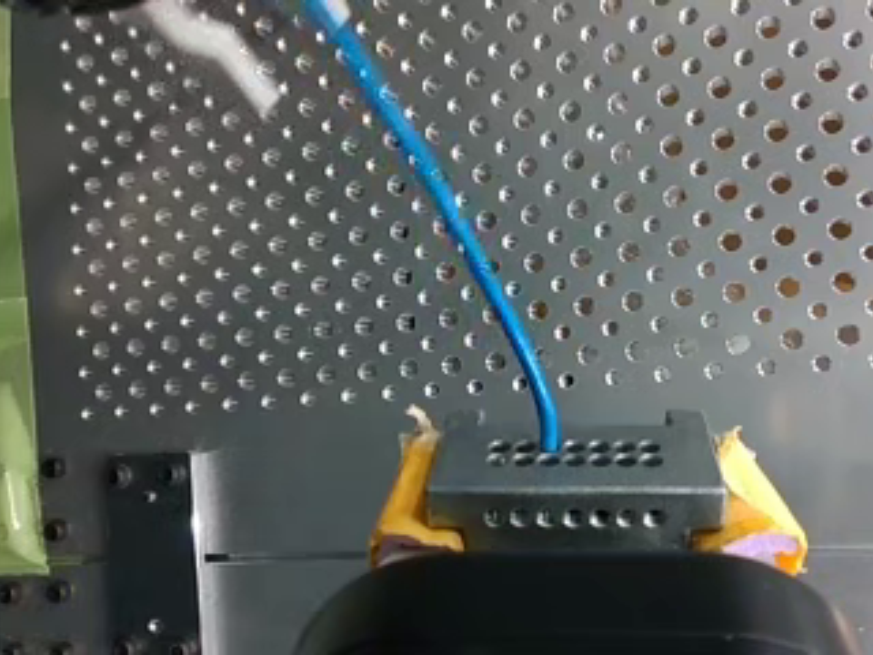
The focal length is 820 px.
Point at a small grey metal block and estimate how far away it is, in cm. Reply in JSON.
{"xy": [626, 492], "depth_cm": 10.7}
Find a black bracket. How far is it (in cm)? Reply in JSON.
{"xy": [154, 563], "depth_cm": 38.3}
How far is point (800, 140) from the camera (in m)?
0.314
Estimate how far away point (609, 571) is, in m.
0.084
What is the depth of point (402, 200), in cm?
35.6
